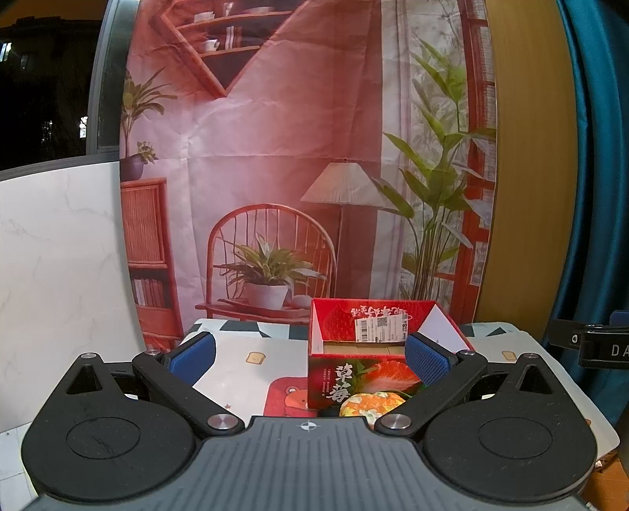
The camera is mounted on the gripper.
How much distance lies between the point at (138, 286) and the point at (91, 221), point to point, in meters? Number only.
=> 0.323
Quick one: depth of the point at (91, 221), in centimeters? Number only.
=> 88.8
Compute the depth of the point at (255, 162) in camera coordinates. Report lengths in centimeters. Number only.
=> 77.6
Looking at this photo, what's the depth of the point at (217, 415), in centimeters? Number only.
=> 6.3
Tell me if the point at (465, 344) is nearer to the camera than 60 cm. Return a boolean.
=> true
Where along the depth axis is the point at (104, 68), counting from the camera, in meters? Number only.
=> 0.806
